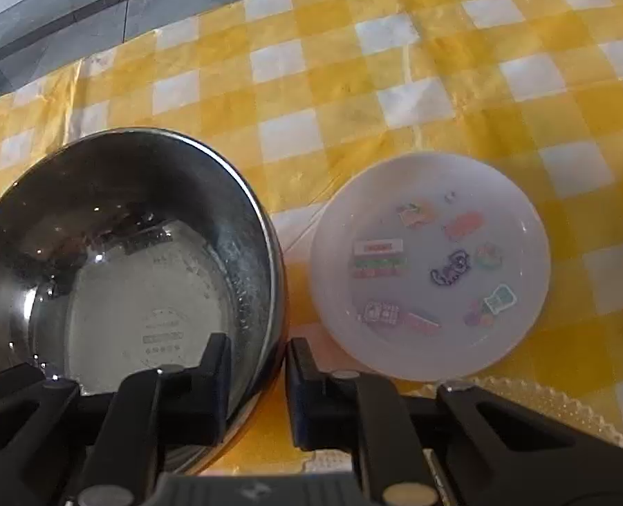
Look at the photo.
Query: What's the distance to the large steel bowl at pixel (115, 257) from the camera position in millimetres?
Result: About 172mm.
Query: State how much farther from the camera the surface at (397, 42) is than the surface at (113, 240). In millimetres, please.
Result: I'd say 95mm.
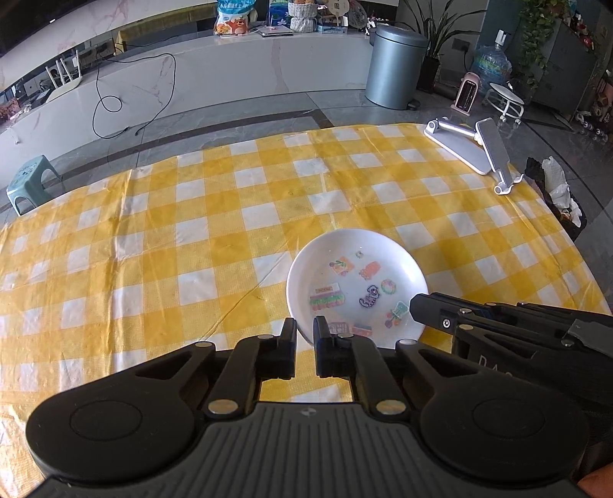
Query: What's the distance to the yellow checked tablecloth at pixel (191, 229) from the camera position in millimetres?
Result: About 240mm.
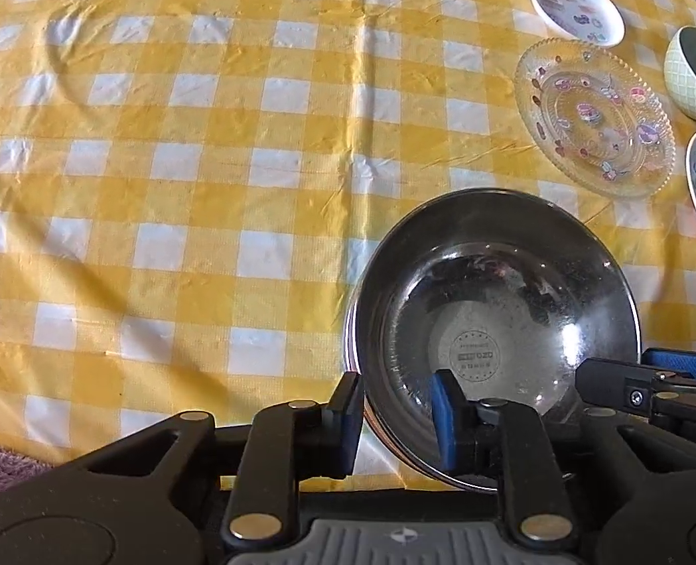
Query: What's the distance to the checked cloth at pixel (168, 101) from the camera position in millimetres?
Result: About 299mm.
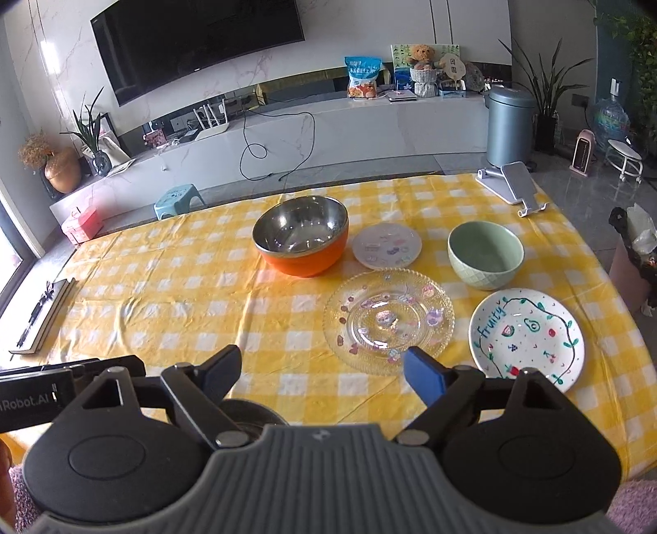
Query: What's the distance to the green bowl at pixel (485, 255) from the camera position in millimetres?
Result: About 362mm.
